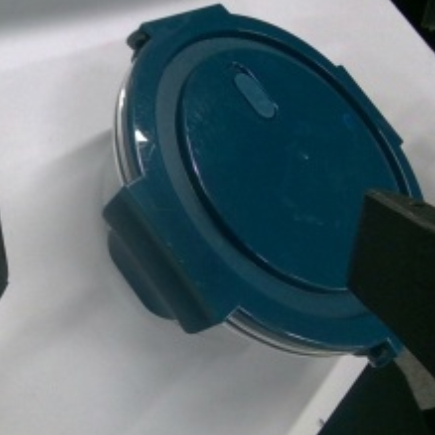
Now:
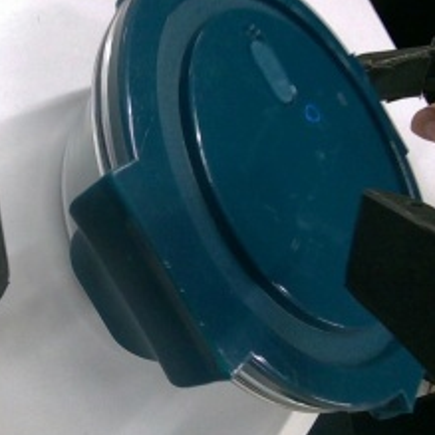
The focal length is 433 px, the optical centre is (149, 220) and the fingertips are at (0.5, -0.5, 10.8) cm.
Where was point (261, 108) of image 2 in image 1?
[244, 125]
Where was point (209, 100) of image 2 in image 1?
[199, 125]
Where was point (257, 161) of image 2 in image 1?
[242, 166]
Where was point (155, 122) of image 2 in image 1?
[156, 147]
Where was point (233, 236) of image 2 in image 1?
[223, 221]
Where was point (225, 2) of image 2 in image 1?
[214, 48]
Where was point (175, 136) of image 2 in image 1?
[173, 156]
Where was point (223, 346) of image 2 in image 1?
[215, 299]
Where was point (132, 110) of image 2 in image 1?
[138, 141]
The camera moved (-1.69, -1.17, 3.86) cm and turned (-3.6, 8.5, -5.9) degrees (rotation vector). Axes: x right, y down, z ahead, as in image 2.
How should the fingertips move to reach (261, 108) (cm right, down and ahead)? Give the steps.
Match in image 1: (244, 125)
Lens distortion: small
Corrected for the turn = (244, 125) rotated by (3.6, -8.5, 5.9) degrees = (190, 106)
Shift in x = 190 - 261 = -71 px
Pixels from centre = 190 - 149 = 41 px
Depth = (focal length * move right - pixels from centre * move ahead) / shift = (433 * (-1.69) - 41 * 3.86) / (-71) = (-731.77 - 158.26) / (-71) = -890.03 / (-71) = 12.5 cm
Right of the camera = (x - centre x) * depth / focal length = (261 - 149) * 12.5 / 433 = 3.2 cm
Down from the camera = (y - centre y) * depth / focal length = (108 - 220) * 12.5 / 433 = -3.2 cm
Offset = (right, down, depth) - fingertips = (3.2, -3.2, 12.5) - (0.5, -0.5, 10.8) = (2.7, -2.7, 1.7) cm
If I closed now, would that point be between the fingertips? no
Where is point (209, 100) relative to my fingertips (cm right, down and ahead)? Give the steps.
Match in image 1: (199, 125)
Lens distortion: small
Corrected for the turn = (199, 125) rotated by (3.6, -8.5, 5.9) degrees = (146, 99)
Shift in x = 146 - 209 = -63 px
Pixels from centre = 146 - 149 = -3 px
Depth = (focal length * move right - pixels from centre * move ahead) / shift = (433 * (-1.69) - (-3) * 3.86) / (-63) = (-731.77 - (-11.58)) / (-63) = -720.19 / (-63) = 11.4 cm
Right of the camera = (x - centre x) * depth / focal length = (209 - 149) * 11.4 / 433 = 1.6 cm
Down from the camera = (y - centre y) * depth / focal length = (100 - 220) * 11.4 / 433 = -3.2 cm
Offset = (right, down, depth) - fingertips = (1.6, -3.2, 11.4) - (0.5, -0.5, 10.8) = (1.1, -2.7, 0.6) cm
If I closed now, would that point be between the fingertips? no
